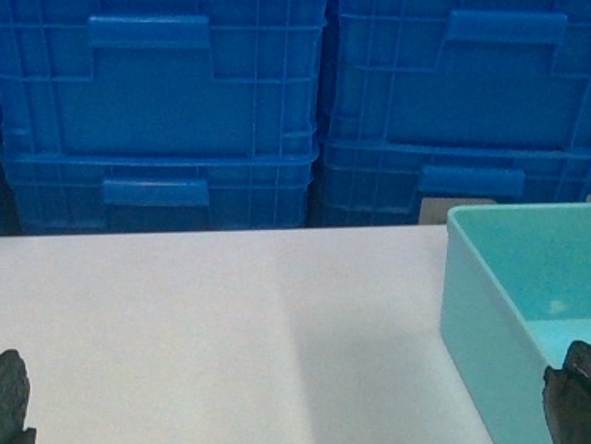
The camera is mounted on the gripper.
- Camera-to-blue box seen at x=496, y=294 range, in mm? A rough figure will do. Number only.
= 373
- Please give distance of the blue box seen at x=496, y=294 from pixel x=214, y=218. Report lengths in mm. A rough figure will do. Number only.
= 342
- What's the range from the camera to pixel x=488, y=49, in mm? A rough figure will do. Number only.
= 619
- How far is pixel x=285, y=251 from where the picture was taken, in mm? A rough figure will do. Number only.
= 577
